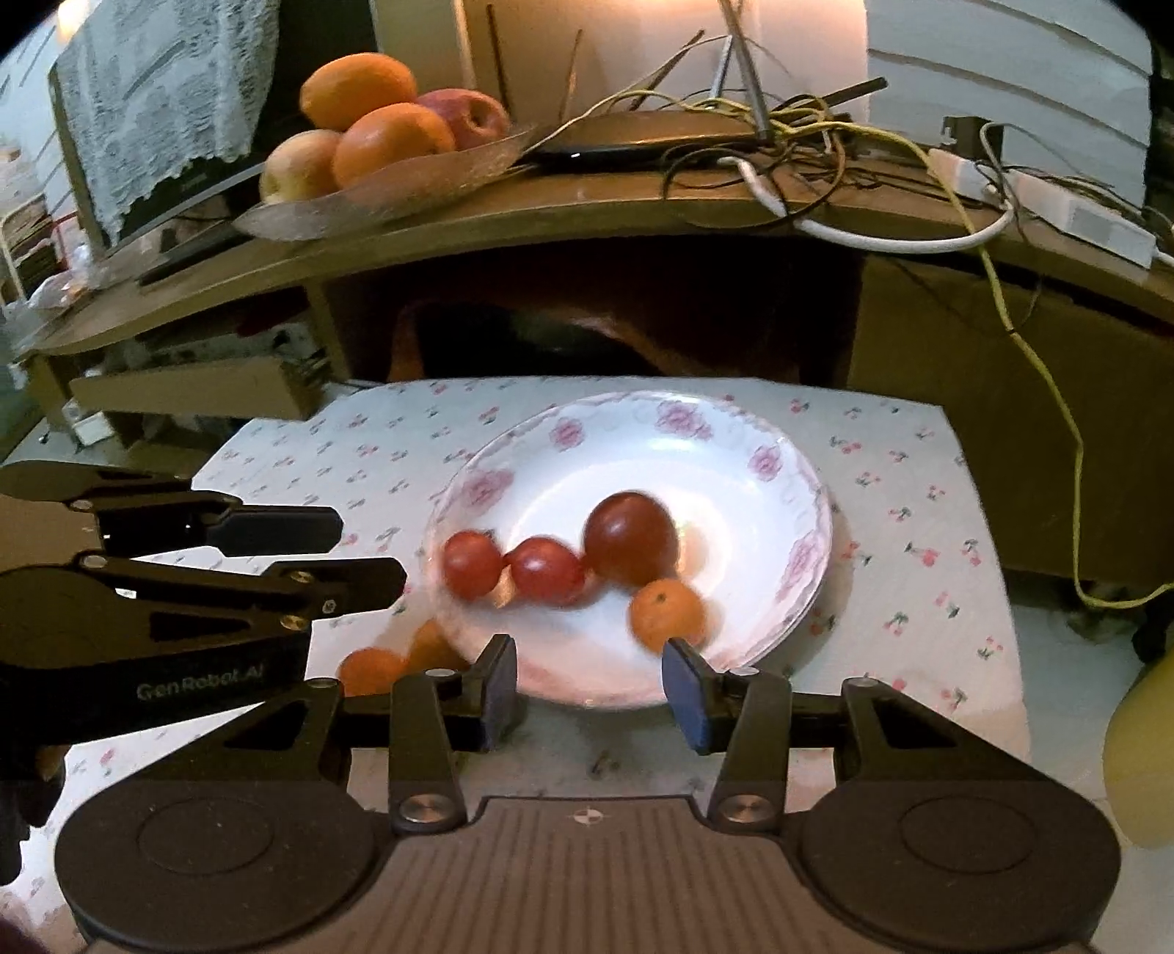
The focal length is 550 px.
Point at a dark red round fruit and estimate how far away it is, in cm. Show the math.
Position in the image: (630, 537)
Endpoints: (582, 538), (680, 543)
Span in the image = √((680 − 582)² + (543 − 538)²) = 98 px
Actual span ≈ 4.1 cm
Depth = focal length × actual span / span in the image = 550 × 4.1 / 98 = 23.0 cm
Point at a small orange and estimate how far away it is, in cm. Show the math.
Position in the image: (666, 613)
Endpoints: (628, 623), (708, 608)
Span in the image = √((708 − 628)² + (623 − 608)²) = 81 px
Actual span ≈ 3.2 cm
Depth = focal length × actual span / span in the image = 550 × 3.2 / 81 = 21.7 cm
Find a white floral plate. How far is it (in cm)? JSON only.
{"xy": [742, 478], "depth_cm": 26.8}
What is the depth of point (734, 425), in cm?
27.4
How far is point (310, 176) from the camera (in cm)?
29.1
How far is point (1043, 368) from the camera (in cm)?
23.6
